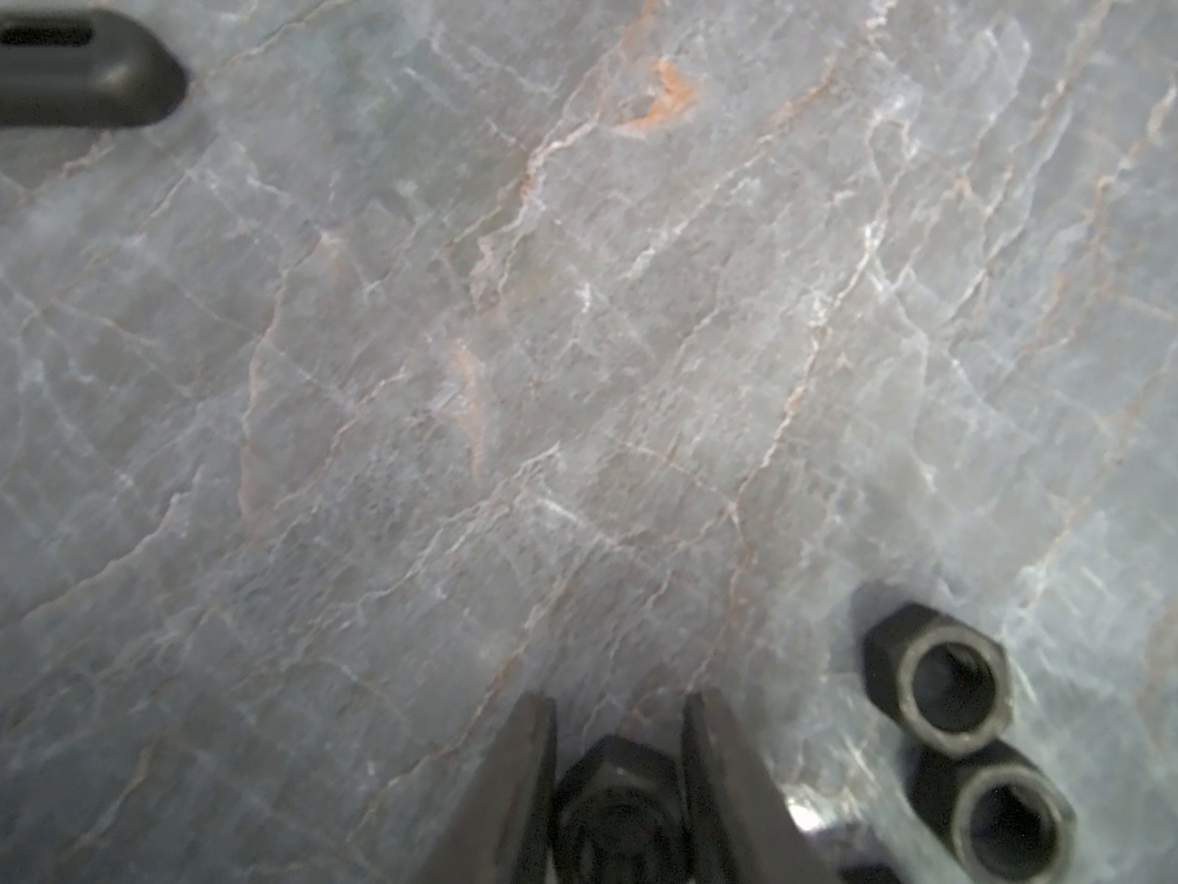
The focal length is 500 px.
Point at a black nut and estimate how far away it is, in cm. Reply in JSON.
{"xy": [936, 667], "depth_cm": 9.6}
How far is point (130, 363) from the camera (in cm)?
10.9
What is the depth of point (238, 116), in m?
0.114
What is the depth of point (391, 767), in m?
0.099
